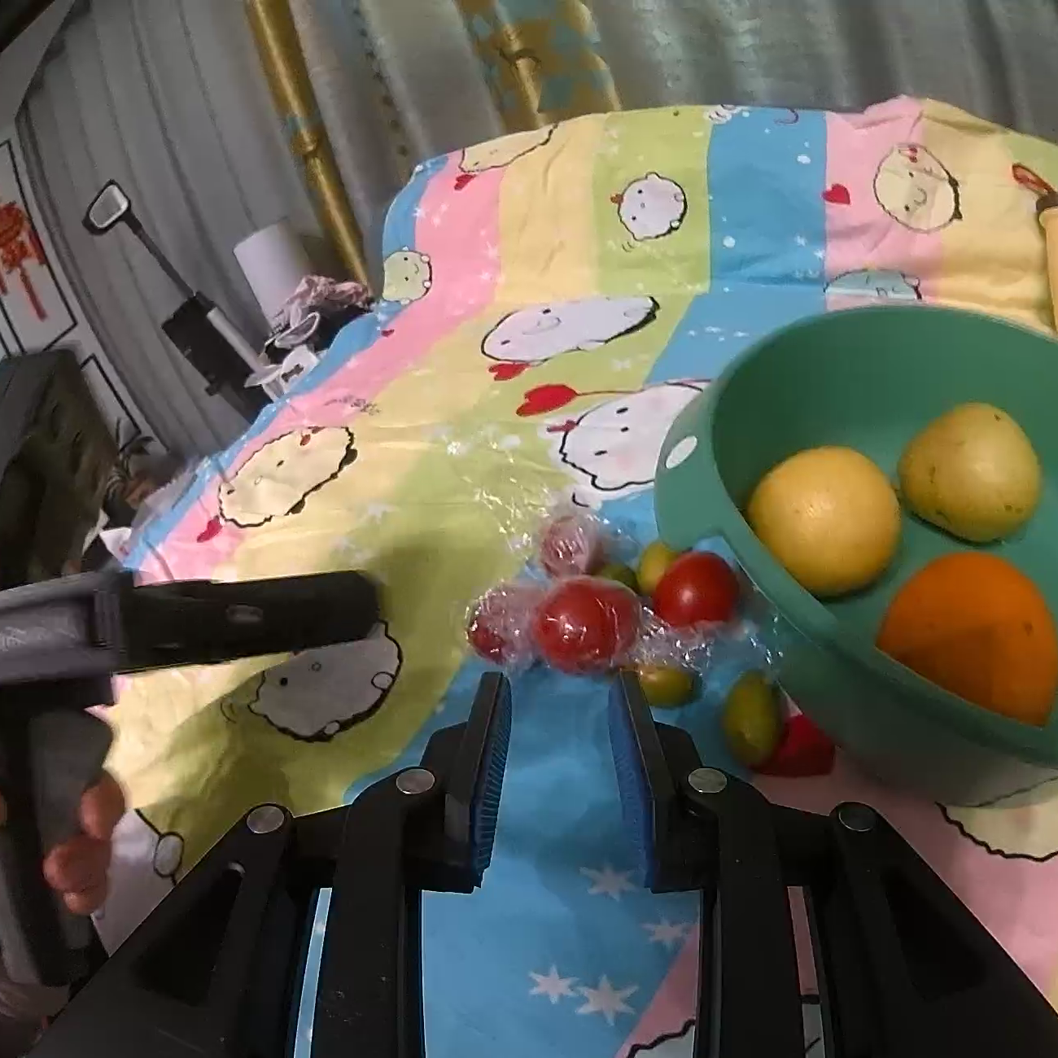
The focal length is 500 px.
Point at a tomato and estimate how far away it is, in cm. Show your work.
Position in the image: (695, 589)
Opposite edges: (654, 593), (738, 583)
Apparent size = √((738 - 654)² + (593 - 583)²) = 85 px
Physical size ≈ 2.9 cm
Depth = focal length · physical size / apparent size = 500 · 2.9 / 85 = 17.1 cm
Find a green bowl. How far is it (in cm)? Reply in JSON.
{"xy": [854, 365], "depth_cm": 17.9}
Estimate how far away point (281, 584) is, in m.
0.110
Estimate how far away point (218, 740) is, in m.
0.189
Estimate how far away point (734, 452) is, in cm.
15.6
